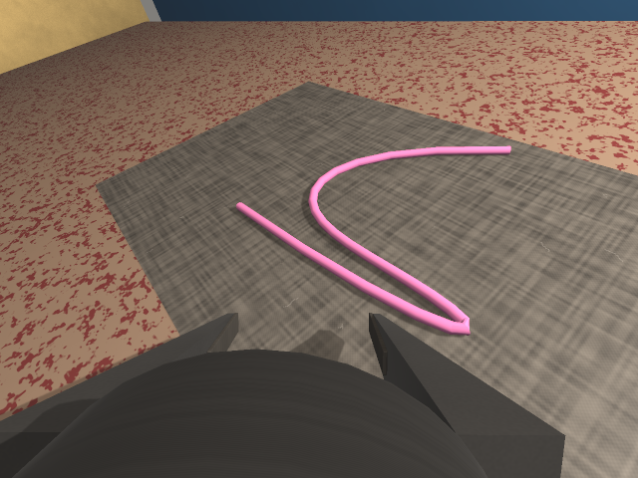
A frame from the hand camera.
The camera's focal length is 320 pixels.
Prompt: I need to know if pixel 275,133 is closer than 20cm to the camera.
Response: no

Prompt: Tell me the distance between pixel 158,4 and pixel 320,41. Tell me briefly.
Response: Close to 81.1cm.

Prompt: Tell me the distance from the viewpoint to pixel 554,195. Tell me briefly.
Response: About 21.4cm from the camera.

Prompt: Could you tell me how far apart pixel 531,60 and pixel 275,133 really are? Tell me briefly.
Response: Roughly 29.8cm in a straight line.

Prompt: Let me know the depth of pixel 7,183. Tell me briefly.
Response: 36.7cm from the camera.

